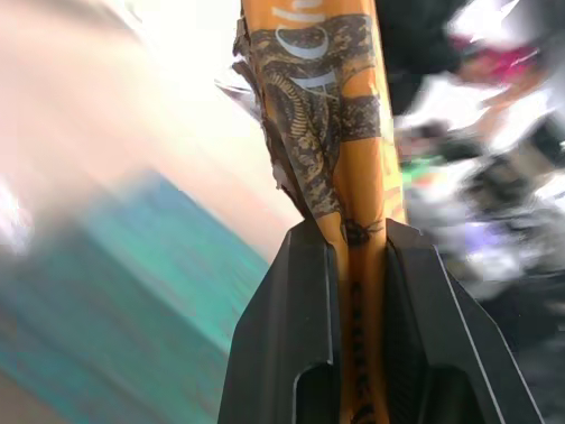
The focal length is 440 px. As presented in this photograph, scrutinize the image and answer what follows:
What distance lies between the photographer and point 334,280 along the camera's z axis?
68 mm

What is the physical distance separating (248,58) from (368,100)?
0.087 ft

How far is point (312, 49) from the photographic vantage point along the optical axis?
2.91 inches

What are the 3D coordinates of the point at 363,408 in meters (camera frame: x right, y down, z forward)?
(0.014, 0.035, 0.079)

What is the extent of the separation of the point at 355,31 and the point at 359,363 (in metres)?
0.06

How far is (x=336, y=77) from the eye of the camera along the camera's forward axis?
73mm

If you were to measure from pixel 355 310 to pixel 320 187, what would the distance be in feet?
0.07

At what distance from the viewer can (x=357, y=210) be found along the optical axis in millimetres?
73

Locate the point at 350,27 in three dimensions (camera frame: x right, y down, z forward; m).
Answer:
(0.011, -0.031, 0.073)

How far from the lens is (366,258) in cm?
7.5

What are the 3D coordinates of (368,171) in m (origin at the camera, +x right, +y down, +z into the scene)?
(0.014, -0.007, 0.072)

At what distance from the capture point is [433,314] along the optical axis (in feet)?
0.20

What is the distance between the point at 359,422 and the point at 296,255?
0.110 feet

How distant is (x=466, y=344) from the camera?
0.196 feet

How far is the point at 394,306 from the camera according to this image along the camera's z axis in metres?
0.07

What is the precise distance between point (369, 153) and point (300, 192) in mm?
14

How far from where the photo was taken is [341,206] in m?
0.07
